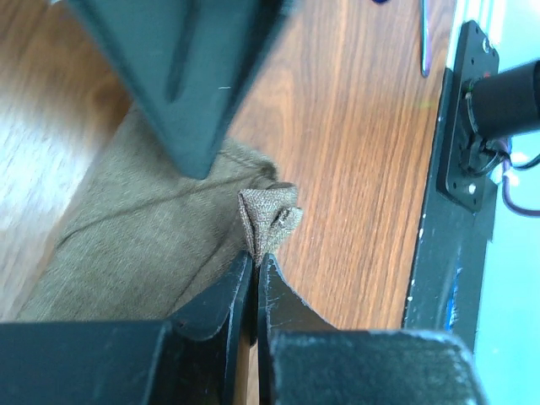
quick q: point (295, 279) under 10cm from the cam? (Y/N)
N
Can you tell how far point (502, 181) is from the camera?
Maybe 37.4cm.
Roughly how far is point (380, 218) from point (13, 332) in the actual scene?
That's roughly 25.1cm.
